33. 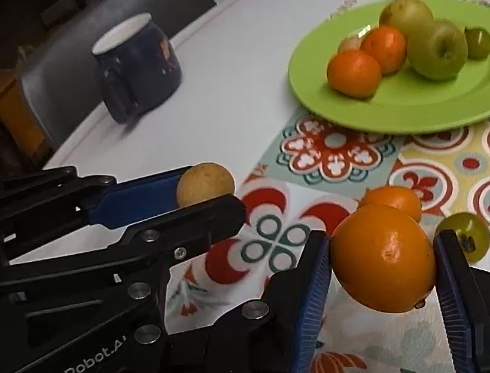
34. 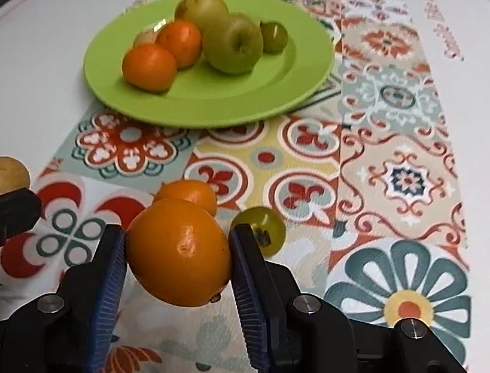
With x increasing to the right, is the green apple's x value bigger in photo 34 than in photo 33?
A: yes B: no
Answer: B
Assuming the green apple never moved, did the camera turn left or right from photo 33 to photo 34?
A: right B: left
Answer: A
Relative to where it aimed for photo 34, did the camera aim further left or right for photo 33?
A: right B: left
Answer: B
